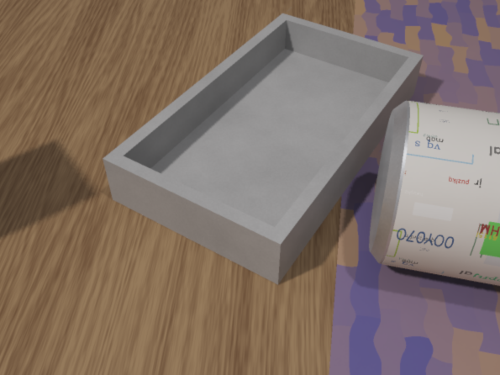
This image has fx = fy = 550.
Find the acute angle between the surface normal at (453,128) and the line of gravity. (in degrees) about 3 degrees
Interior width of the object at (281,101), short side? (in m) about 0.078 m
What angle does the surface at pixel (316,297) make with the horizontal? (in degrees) about 0 degrees
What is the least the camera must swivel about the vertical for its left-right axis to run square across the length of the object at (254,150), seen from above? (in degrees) about 32 degrees
